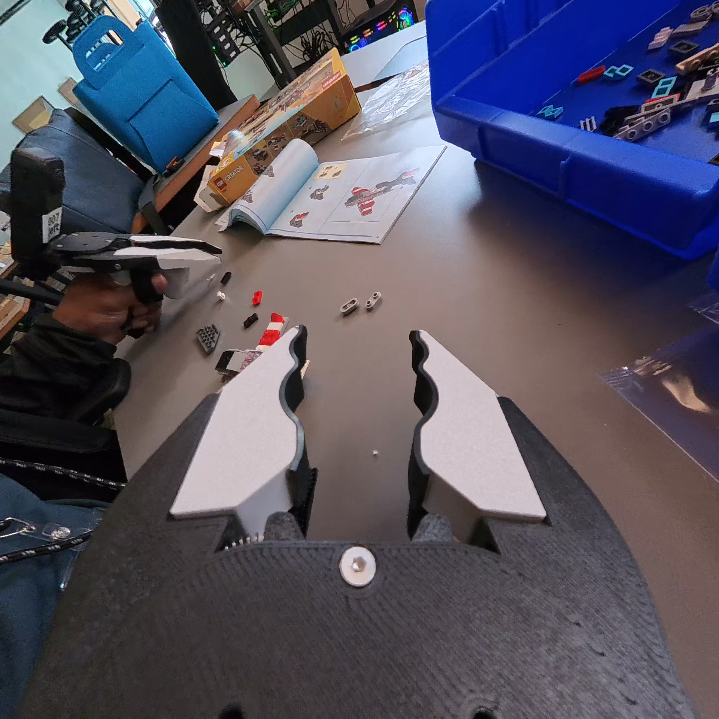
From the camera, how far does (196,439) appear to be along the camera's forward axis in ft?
0.25

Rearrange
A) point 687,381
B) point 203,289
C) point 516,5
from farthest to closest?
1. point 203,289
2. point 516,5
3. point 687,381

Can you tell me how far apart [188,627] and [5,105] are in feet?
23.73

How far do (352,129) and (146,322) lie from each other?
1.237 feet

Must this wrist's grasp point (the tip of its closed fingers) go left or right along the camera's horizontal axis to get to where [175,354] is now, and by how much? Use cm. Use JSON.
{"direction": "left", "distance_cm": 21.2}

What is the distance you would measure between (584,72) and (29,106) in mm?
7126

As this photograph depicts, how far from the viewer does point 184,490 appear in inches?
2.58

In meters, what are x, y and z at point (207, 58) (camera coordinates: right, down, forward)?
(-0.556, -1.097, 1.101)

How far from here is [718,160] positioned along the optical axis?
0.16 m

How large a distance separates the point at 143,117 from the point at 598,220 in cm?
129.3

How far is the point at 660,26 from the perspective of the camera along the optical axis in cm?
22.5

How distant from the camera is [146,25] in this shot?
0.85 m

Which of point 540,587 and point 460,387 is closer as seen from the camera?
point 540,587

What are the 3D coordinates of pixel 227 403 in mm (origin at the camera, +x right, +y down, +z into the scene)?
(-39, 13, 88)

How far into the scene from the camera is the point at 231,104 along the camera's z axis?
44.31 inches

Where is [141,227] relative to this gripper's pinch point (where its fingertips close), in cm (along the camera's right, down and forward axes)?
(-67.7, -39.5, 78.7)

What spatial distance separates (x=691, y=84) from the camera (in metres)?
0.19

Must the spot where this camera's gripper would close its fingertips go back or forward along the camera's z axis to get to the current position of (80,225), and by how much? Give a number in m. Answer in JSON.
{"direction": "forward", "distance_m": 0.673}

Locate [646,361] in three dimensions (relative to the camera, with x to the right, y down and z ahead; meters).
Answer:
(0.126, 0.001, 0.133)

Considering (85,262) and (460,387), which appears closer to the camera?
(460,387)

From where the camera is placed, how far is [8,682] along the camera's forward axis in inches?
6.30

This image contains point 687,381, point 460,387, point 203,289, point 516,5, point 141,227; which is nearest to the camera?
point 460,387

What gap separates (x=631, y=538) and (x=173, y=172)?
1.33 metres

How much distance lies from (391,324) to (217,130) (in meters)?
1.17

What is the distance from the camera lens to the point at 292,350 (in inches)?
4.59

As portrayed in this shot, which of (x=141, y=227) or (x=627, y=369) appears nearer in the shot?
(x=627, y=369)

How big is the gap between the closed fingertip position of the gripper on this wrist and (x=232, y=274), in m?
0.29
